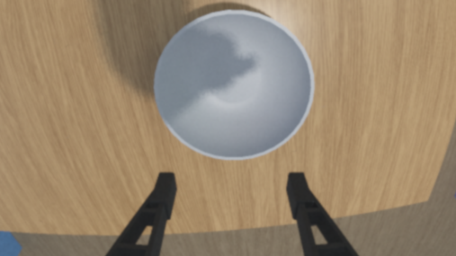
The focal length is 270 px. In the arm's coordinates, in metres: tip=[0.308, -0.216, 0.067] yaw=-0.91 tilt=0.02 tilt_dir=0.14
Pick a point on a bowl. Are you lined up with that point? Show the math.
Bowl: pixel (234, 84)
Going straight down, the gripper lands at: (229, 83)
Gap right in the picture: about 0.005 m
Gap up in the picture: about -0.002 m
Picture right, in the arm's axes = (cos(yaw), sin(yaw)) = (cos(-0.91), sin(-0.91)) = (0.614, -0.790)
Picture up, in the arm's axes = (-sin(yaw), cos(yaw)) = (0.790, 0.614)
Move = gap right * picture right + gap up * picture up = 0.005 * (0.614, -0.790) + (-0.002) * (0.790, 0.614) = (0.001, -0.005) m
New position = tip + move = (0.308, -0.216) + (0.001, -0.005) = (0.309, -0.221) m
Length of the move = sqrt(0.001^2 + (-0.005)^2) = 0.005 m
Lined up (within 0.02 m)? 0.005 < 0.02, so yes
